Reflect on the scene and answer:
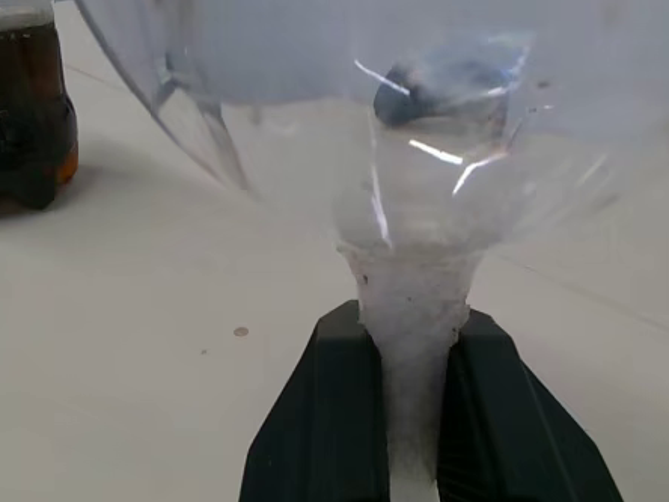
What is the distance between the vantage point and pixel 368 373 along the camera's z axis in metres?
0.071

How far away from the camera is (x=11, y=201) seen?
263 mm

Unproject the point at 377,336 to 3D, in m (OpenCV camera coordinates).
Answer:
(0.005, 0.011, 0.076)

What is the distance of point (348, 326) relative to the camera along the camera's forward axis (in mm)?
79

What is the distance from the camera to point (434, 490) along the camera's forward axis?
0.258 feet

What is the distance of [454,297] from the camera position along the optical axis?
73mm

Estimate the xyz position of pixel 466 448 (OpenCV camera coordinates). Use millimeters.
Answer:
(14, 22, 67)

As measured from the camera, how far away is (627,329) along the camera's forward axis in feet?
0.635

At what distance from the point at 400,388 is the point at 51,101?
22.1 cm

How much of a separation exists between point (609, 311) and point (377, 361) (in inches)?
6.03

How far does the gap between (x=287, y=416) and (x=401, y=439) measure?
0.019 m

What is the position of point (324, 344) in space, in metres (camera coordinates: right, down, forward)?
(-0.001, 0.012, 0.075)

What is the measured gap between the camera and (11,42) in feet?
0.743

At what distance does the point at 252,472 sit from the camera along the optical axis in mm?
62

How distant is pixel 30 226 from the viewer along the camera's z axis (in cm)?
25.4
